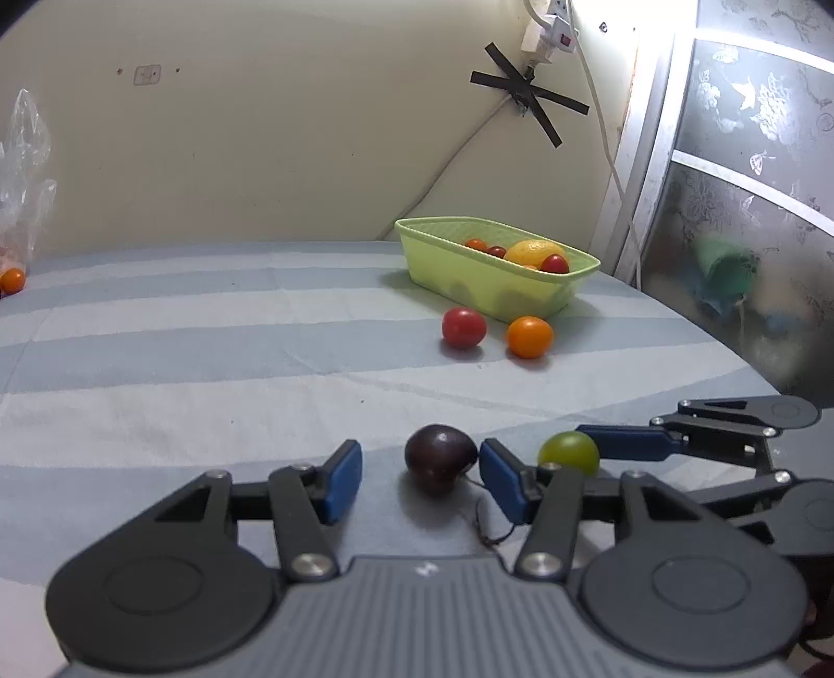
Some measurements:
[request] how wide would u say the red tomato at (464, 326) is
Measure in cm. Leave out the unit.
[reply] 3.0
[request] What's the actual width across the dark cherry at (441, 452) in cm? Leave out the unit.
[reply] 2.5
[request] Tell me how far into the scene the red tomato at (464, 326) sits, measured from the camera. Measure in cm. Leave out the unit.
[reply] 25.1
[request] Tell me which of the green tomato at (568, 448) and the orange tomato at (528, 335) sits nearer to the lens.
[reply] green tomato
